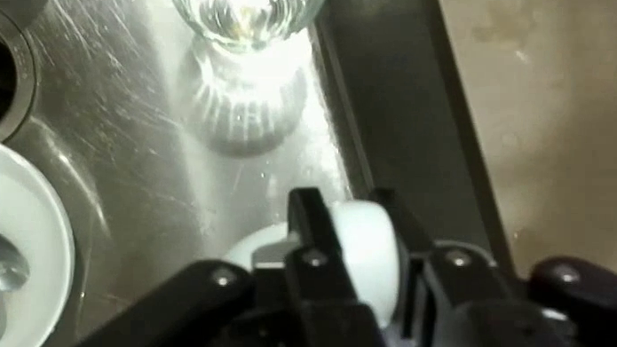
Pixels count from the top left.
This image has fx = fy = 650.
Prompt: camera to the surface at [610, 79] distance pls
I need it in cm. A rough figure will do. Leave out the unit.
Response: 30

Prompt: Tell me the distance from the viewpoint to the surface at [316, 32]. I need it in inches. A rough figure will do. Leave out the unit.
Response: 18

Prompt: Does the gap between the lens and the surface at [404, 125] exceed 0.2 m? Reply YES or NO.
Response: YES.

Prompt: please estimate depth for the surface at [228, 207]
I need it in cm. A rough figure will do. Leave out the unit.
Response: 47

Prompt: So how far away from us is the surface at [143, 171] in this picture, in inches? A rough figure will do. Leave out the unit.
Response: 18

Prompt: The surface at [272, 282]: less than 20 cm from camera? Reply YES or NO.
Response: YES.

